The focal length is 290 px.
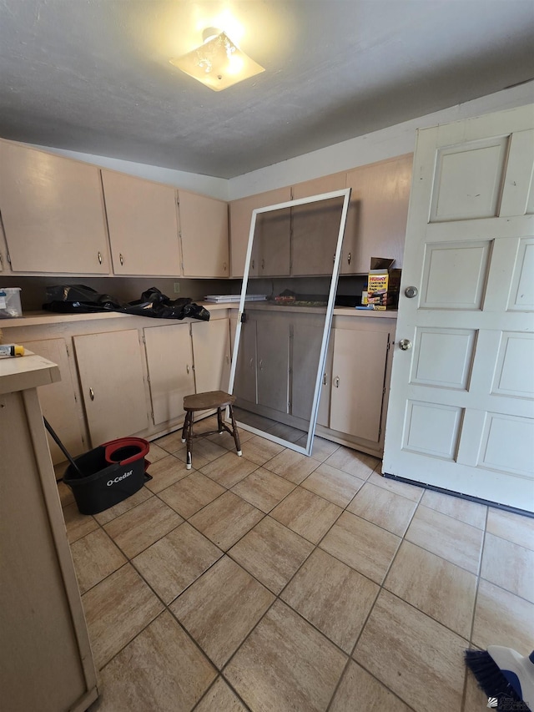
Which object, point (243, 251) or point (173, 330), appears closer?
point (173, 330)

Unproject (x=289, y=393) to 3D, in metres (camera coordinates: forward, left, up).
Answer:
(2.61, -0.21, -0.34)

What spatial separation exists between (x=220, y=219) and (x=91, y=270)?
1.38 meters

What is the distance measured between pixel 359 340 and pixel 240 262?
61.5 inches

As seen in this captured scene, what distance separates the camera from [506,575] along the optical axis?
1.38 m

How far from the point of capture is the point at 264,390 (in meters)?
2.79

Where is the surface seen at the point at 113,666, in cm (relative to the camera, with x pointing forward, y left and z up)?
(105, 55, -112)

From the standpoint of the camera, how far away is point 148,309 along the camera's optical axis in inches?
89.3

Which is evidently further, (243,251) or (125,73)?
(243,251)

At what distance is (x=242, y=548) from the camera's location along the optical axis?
151cm

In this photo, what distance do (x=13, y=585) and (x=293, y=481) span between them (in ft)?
5.11

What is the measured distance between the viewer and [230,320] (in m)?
3.02

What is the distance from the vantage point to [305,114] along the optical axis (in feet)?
6.72

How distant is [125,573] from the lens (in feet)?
4.54

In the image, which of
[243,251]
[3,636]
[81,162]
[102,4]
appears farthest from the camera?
[243,251]

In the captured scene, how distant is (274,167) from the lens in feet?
9.74

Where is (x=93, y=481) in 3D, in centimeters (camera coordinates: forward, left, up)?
(167, 100, -72)

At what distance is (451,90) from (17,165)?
8.91 ft

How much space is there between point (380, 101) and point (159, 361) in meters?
2.45

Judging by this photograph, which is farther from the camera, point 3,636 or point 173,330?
point 173,330

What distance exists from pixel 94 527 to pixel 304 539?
1180 mm

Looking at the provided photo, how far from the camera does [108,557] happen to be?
1.47m

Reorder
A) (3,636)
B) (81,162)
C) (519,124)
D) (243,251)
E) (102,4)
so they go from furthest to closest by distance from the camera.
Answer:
(243,251) → (81,162) → (519,124) → (102,4) → (3,636)
